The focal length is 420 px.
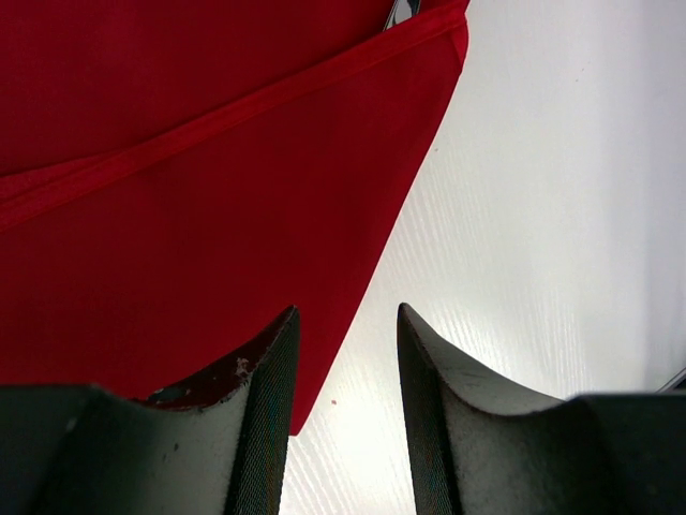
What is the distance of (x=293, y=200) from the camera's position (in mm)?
191

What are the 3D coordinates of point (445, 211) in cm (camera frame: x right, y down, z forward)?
(5.4, -2.6, 23.4)

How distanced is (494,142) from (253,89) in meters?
0.14

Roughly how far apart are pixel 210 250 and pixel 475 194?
0.15 meters

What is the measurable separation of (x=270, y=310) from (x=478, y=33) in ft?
0.57

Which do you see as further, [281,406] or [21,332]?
[21,332]

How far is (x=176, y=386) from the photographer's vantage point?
0.262 feet

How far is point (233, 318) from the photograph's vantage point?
19.2 cm

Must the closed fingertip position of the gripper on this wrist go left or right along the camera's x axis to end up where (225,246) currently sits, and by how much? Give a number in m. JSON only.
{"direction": "left", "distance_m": 0.052}

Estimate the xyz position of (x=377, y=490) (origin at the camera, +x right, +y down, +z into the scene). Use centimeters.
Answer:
(1.9, 14.9, 27.0)

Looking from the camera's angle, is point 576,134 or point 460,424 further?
point 576,134

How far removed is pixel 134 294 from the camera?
171 millimetres

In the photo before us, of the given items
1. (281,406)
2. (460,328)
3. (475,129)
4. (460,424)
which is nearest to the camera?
(460,424)

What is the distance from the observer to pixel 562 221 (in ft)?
0.92

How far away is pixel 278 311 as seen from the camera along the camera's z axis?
0.20m

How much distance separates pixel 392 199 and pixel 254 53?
93mm

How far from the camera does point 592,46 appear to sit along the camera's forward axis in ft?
0.82

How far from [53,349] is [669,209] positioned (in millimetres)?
421

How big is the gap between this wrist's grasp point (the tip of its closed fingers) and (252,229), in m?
0.06

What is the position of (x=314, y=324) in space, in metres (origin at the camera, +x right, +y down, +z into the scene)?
(-0.017, 0.033, 0.213)

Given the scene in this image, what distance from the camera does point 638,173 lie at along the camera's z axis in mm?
305

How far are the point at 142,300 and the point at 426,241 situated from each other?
5.69 inches

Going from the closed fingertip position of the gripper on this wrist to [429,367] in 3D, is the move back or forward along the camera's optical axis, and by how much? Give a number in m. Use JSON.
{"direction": "back", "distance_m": 0.059}

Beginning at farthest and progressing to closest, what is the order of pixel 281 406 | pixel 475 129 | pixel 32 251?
1. pixel 475 129
2. pixel 32 251
3. pixel 281 406

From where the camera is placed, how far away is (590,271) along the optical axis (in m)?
0.31

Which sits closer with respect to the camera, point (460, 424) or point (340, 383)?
point (460, 424)

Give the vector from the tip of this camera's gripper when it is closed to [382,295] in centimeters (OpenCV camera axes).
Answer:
(2.0, 0.1, 8.0)
